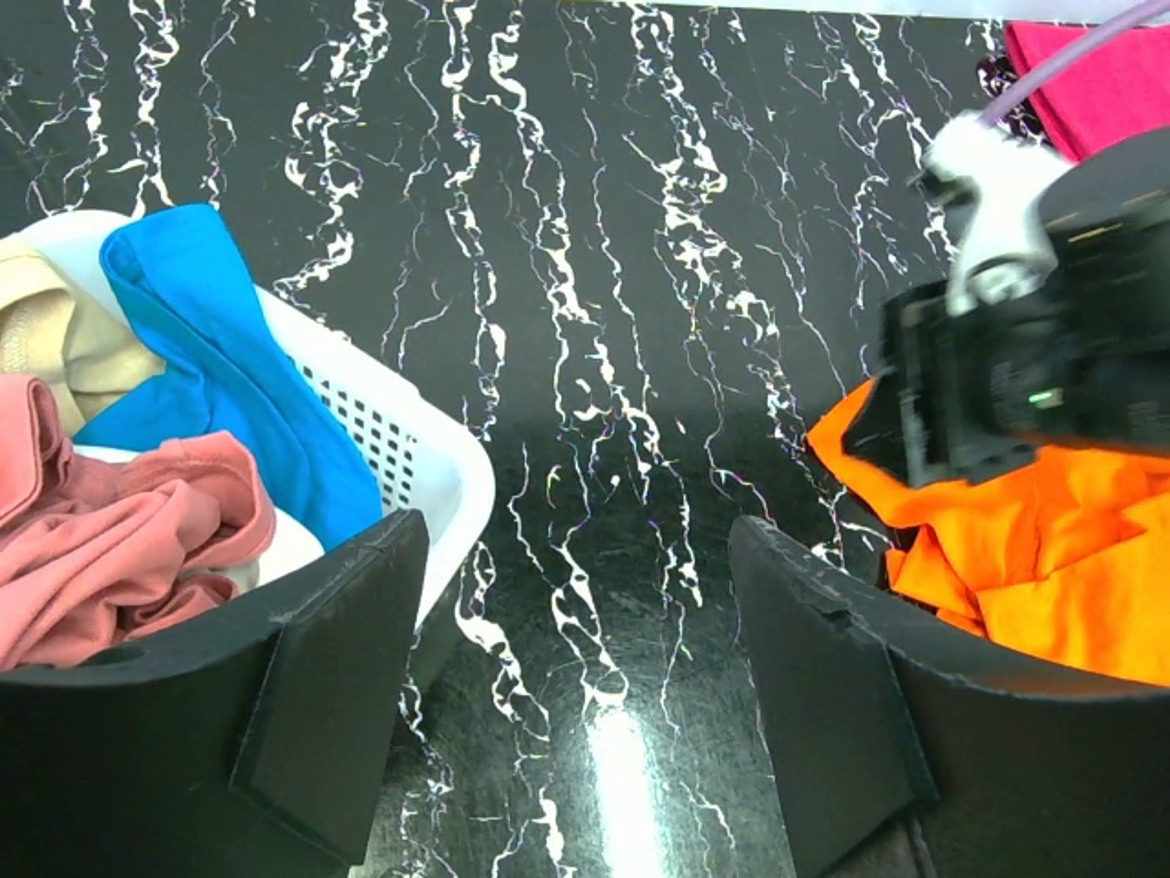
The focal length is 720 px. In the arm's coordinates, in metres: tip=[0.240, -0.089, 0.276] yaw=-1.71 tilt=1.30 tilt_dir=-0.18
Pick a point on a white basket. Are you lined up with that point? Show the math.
White basket: at (432, 467)
Going straight down, the gripper lands at: (509, 680)
Offset right in the picture ≈ -0.046 m
Offset up in the picture ≈ 0.088 m
Picture right, in the arm's axes = (cos(yaw), sin(yaw)) = (cos(-1.71), sin(-1.71)) = (-0.139, -0.990)
Picture up, in the arm's axes = (-sin(yaw), cos(yaw)) = (0.990, -0.139)
Move = offset right * picture right + offset up * picture up = -0.046 * (-0.139, -0.990) + 0.088 * (0.990, -0.139) = (0.094, 0.033) m
Target = tip + move = (0.240, -0.089) + (0.094, 0.033) = (0.334, -0.056) m
Distance to move = sqrt(0.094^2 + 0.033^2) = 0.100 m
Lined up (within 0.02 m)? 0.100 >= 0.02, so no
